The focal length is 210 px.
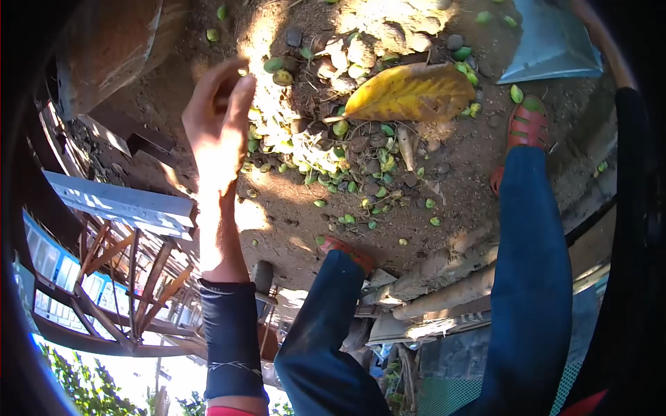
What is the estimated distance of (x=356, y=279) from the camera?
684 millimetres

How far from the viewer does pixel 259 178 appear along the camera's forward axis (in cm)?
60.0

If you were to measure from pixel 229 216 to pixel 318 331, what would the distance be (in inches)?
14.46

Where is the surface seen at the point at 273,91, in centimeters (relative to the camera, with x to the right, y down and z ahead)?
(-9.3, -17.9, 27.9)

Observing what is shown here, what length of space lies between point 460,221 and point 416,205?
148mm

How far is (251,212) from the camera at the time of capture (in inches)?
29.91

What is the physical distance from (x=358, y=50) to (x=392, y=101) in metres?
0.086

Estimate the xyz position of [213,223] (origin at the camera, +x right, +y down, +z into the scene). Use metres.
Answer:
(-0.136, 0.015, 0.211)

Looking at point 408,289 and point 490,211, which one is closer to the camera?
point 490,211

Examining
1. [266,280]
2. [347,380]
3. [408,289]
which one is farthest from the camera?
[266,280]

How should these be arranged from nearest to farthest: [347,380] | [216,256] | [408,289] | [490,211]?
[216,256] → [347,380] → [490,211] → [408,289]

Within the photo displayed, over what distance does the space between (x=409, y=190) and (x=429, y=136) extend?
0.521 feet

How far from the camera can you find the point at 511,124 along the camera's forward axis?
0.879 ft

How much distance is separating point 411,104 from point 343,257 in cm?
54.2

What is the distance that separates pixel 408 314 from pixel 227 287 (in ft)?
2.960

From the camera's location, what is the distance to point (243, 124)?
0.576 ft

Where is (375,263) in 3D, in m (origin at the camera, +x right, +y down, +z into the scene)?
(0.162, 0.221, 0.841)

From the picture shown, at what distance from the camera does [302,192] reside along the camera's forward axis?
1.979ft

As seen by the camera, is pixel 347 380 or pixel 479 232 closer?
pixel 347 380

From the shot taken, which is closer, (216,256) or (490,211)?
(216,256)

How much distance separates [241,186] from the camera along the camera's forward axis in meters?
0.644

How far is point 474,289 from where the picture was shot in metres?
0.528

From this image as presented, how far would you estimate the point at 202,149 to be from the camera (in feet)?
0.559
